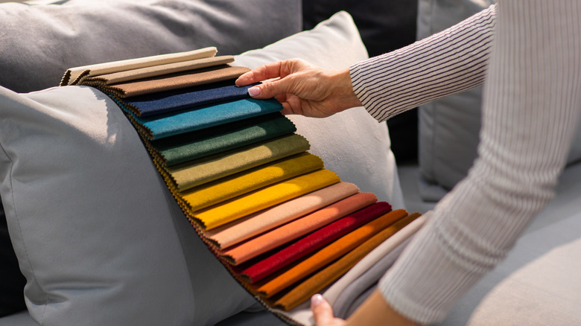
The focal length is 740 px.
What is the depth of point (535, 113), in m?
0.701
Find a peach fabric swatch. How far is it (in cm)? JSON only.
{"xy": [278, 215], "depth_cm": 91.7}
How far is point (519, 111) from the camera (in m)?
0.704
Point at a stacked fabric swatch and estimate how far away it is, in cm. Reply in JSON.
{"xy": [246, 176], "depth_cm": 95.5}
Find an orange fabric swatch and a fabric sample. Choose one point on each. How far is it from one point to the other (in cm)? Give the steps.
Orange fabric swatch: pixel (298, 227), depth ≈ 91.4 cm
Fabric sample: pixel (312, 242), depth ≈ 90.7 cm
Difference across the image ≈ 2.5 cm
Depth difference = 91.4 − 90.7 = 0.7 cm
Distance = √(difference across the image² + depth difference²) = √(2.5² + 0.7²) = 2.6 cm
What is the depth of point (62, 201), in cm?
85.0
